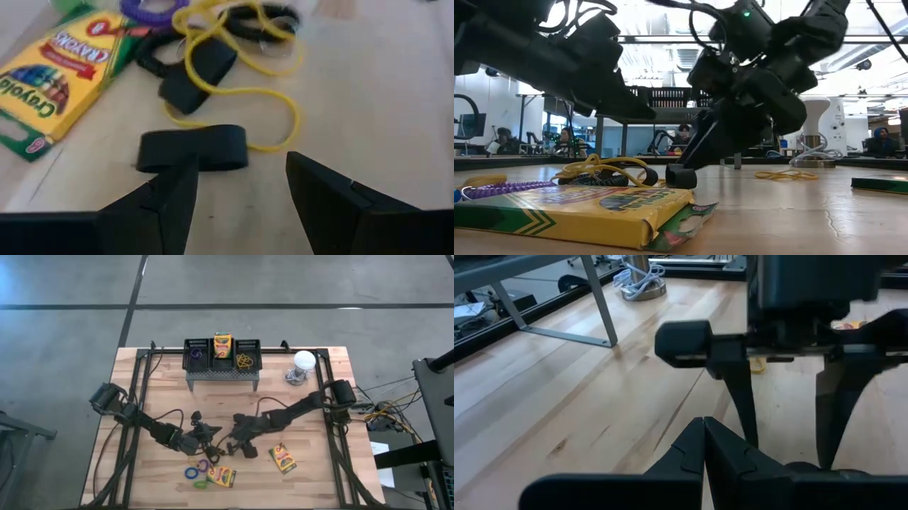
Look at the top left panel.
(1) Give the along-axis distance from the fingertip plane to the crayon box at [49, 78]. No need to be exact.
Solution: About 5 cm along the axis.
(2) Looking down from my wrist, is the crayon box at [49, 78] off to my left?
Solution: yes
